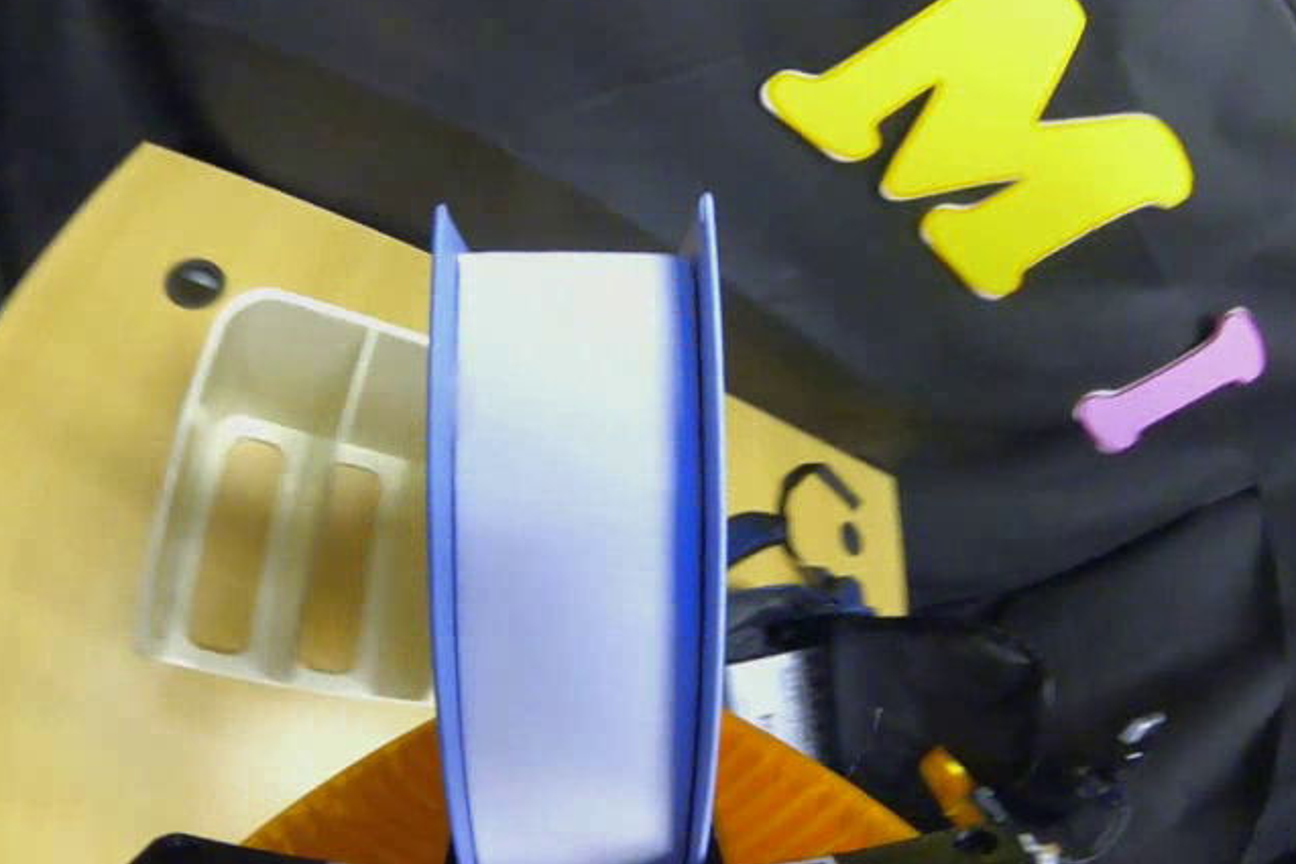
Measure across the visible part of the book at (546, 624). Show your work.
Real size ~ 4.3 cm
Edge pixels: (431, 626), (722, 622)
Apparent size = sqrt((722 - 431)**2 + (626 - 622)**2) = 291 px
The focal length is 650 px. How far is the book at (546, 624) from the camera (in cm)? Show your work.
Depth = focal length * real size / apparent size = 650 * 4.3 / 291 = 9.6 cm
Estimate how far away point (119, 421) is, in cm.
40.1
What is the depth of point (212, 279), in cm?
48.3
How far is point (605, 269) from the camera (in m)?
0.10
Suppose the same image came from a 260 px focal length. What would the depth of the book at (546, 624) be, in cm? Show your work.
Depth = focal length * real size / apparent size = 260 * 4.3 / 291 = 3.8 cm
